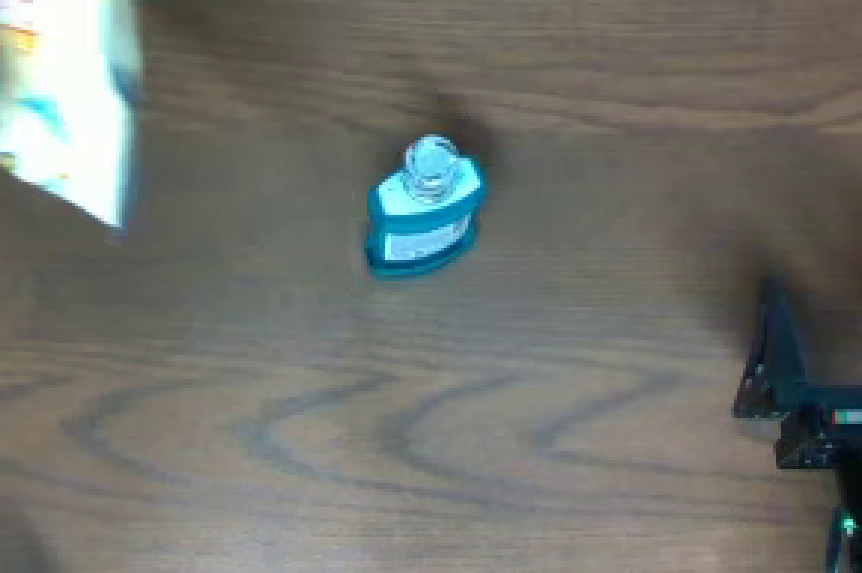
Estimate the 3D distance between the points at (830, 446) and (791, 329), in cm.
6.3
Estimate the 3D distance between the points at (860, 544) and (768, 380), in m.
0.093
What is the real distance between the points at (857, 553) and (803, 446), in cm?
5.9
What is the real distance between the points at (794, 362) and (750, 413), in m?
0.042
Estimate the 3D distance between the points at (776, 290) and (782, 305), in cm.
1.1
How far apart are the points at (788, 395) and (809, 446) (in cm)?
3.4
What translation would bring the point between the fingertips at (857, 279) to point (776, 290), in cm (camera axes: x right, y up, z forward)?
-5.1, -0.6, -1.8
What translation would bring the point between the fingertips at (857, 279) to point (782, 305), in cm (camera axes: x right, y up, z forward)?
-5.0, -1.3, -2.6
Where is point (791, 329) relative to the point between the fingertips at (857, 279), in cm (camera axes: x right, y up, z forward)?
-5.0, -2.5, -3.9
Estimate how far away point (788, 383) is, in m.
0.700
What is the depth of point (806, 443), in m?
0.706
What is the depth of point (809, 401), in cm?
70.5
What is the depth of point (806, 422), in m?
0.703
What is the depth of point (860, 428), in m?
0.692
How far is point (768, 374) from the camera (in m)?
0.707
